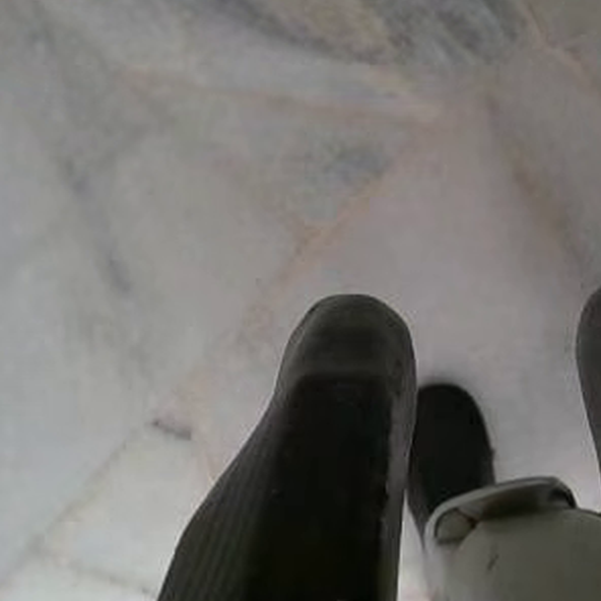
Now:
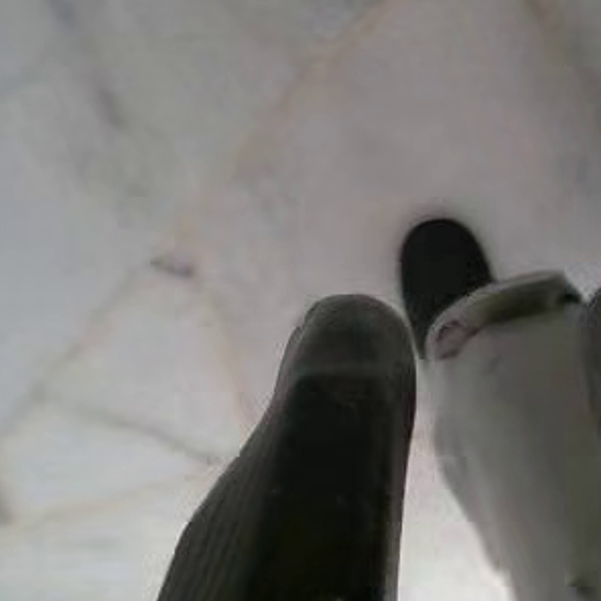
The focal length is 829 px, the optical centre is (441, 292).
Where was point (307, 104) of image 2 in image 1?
[304, 275]
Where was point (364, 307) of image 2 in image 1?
on the gripper
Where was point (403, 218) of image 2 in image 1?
hidden
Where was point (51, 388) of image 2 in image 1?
[49, 543]
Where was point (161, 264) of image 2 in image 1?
[160, 426]
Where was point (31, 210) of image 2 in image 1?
[37, 371]
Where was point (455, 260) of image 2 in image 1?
[443, 430]
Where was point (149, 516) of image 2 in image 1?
out of view
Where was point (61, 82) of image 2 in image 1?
[71, 250]
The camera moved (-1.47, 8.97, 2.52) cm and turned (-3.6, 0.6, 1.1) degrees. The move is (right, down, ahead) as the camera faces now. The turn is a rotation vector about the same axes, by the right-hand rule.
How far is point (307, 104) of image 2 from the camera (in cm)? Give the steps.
Match in image 1: (304, 275)
Lens distortion: small
Corrected for the turn = (304, 275) rotated by (3.6, -0.6, -1.1) degrees = (294, 225)
Shift in y = 225 - 104 = 121 px
Pixels from centre = 225 - 292 = -67 px
Depth = (focal length * move down - pixels from centre * move ahead) / shift = (829 * 8.97 - (-67) * 2.52) / 121 = (7436.13 - (-168.84)) / 121 = 7604.97 / 121 = 62.9 cm
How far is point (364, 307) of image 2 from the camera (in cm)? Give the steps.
Match in image 1: it moves with the camera, so can't triangulate
Estimated depth ≈ 10.2 cm
